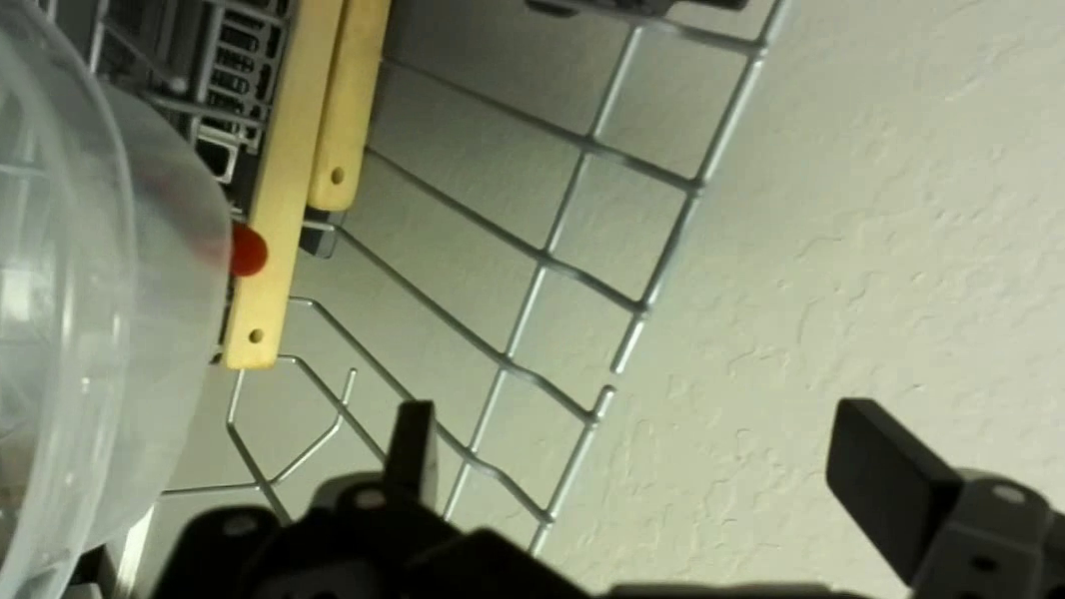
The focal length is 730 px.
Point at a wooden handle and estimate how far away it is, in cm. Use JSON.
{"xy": [255, 322], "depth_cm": 33.7}
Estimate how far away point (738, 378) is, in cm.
35.0
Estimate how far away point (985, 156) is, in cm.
28.5
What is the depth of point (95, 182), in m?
0.149
